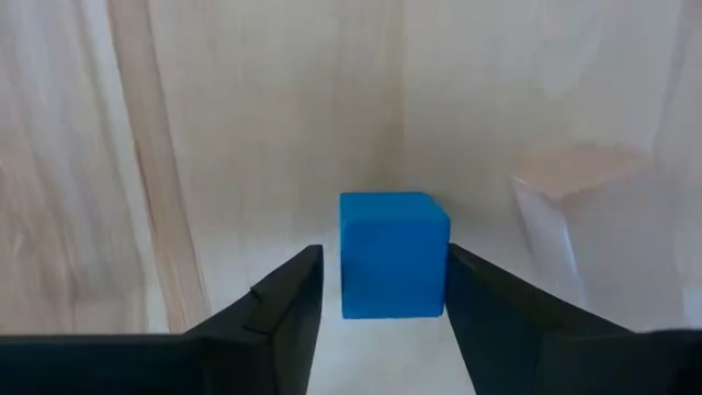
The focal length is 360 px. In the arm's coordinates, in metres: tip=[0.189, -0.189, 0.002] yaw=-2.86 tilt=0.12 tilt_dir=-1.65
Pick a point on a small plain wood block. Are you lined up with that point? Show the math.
Small plain wood block: at (588, 188)
Where the gripper would land: (386, 262)
Offset right in the picture ~ 0.076 m
Offset up in the picture ~ 0.019 m
Picture right, in the arm's axes = (cos(yaw), sin(yaw)) = (cos(-2.86), sin(-2.86)) = (-0.961, -0.278)
Picture up, in the arm's axes = (-sin(yaw), cos(yaw)) = (0.278, -0.961)
Move = offset right * picture right + offset up * picture up = 0.076 * (-0.961, -0.278) + 0.019 * (0.278, -0.961) = (-0.068, -0.039) m
New position = tip + move = (0.189, -0.189) + (-0.068, -0.039) = (0.121, -0.228) m
Distance to move = sqrt((-0.068)**2 + (-0.039)**2) = 0.078 m
Lined up (within 0.02 m)? 0.078 >= 0.02, so no
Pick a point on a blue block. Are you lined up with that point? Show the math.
Blue block: at (396, 224)
Where the gripper would land: (386, 262)
Offset right in the picture ~ 0.001 m
Offset up in the picture ~ 0.016 m
Picture right, in the arm's axes = (cos(yaw), sin(yaw)) = (cos(-2.86), sin(-2.86)) = (-0.961, -0.278)
Picture up, in the arm's axes = (-sin(yaw), cos(yaw)) = (0.278, -0.961)
Move = offset right * picture right + offset up * picture up = 0.001 * (-0.961, -0.278) + 0.016 * (0.278, -0.961) = (0.003, -0.016) m
New position = tip + move = (0.189, -0.189) + (0.003, -0.016) = (0.192, -0.205) m
Distance to move = sqrt(0.003**2 + (-0.016)**2) = 0.016 m
Lined up (within 0.02 m)? 0.016 < 0.02, so yes
